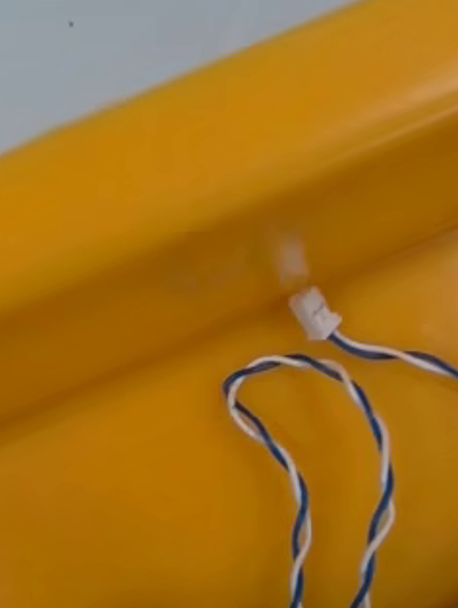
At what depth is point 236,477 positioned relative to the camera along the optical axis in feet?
0.442

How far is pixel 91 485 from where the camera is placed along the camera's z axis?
13.3cm

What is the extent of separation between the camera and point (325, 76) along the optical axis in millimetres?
78

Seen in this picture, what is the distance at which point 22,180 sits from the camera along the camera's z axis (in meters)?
0.074

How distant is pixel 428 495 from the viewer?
5.36 inches

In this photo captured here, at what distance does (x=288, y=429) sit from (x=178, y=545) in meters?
0.028

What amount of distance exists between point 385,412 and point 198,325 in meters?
0.039

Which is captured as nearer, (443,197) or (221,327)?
(443,197)

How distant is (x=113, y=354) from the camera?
11.5cm

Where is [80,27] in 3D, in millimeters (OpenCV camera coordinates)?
(-29, -54, 150)

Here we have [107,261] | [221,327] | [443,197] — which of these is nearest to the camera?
[107,261]

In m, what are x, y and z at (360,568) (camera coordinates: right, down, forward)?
(0.021, 0.044, 0.126)

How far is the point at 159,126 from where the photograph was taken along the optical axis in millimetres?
76

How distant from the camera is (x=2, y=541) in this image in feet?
0.428

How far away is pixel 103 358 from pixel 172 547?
0.040 metres

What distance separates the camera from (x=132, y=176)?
7.5cm

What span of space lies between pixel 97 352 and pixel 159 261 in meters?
0.032

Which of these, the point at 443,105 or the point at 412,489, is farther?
the point at 412,489

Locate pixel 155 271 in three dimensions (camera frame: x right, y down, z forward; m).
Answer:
(-0.008, -0.004, 0.084)

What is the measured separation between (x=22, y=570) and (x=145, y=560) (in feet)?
0.073

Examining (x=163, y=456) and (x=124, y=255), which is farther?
(x=163, y=456)

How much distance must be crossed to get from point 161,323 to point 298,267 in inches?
0.86

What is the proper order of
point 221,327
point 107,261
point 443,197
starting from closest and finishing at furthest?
1. point 107,261
2. point 443,197
3. point 221,327
